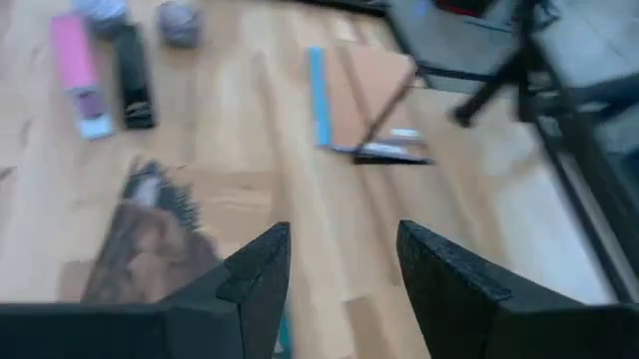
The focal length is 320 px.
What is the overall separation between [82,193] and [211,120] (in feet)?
0.554

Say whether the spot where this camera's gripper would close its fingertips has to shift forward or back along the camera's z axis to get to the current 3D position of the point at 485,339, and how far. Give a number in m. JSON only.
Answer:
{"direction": "back", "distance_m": 0.048}

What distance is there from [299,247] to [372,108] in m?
0.291

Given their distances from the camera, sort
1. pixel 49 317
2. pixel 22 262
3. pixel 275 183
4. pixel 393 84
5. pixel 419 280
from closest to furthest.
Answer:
pixel 49 317
pixel 419 280
pixel 22 262
pixel 275 183
pixel 393 84

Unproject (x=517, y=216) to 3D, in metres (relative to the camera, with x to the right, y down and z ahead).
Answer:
(0.326, 0.060, 0.529)

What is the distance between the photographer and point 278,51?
0.547 metres

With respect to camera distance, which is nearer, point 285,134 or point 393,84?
point 285,134

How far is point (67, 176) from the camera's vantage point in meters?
0.330

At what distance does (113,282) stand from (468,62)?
276.6cm

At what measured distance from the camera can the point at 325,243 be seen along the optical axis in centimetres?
38.7

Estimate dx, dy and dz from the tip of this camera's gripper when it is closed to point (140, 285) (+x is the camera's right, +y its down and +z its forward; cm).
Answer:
(-17.8, 8.0, 19.0)

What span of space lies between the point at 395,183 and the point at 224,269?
0.429 m

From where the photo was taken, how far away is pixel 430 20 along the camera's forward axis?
2.644 m

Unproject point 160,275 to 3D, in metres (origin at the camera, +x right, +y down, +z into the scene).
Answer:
(-0.153, 0.092, 0.310)

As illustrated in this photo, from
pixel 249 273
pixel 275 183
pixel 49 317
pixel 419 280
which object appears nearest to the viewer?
pixel 49 317

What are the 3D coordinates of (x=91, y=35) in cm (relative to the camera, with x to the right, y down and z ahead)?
(-30.9, -19.7, 43.4)

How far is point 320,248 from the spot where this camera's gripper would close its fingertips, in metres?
0.280

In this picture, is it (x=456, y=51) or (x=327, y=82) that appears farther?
(x=456, y=51)

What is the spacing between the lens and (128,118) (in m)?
0.374

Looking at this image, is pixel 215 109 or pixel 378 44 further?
pixel 378 44

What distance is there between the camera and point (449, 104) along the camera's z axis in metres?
0.636

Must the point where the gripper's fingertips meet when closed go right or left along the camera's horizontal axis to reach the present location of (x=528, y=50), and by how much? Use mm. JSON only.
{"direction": "right", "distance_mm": 193}

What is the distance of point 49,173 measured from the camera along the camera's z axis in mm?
326

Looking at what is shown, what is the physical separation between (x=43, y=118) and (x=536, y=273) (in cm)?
67.2

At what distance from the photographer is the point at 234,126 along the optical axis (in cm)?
43.4

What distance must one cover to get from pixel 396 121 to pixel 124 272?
0.446m

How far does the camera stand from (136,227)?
1.067ft
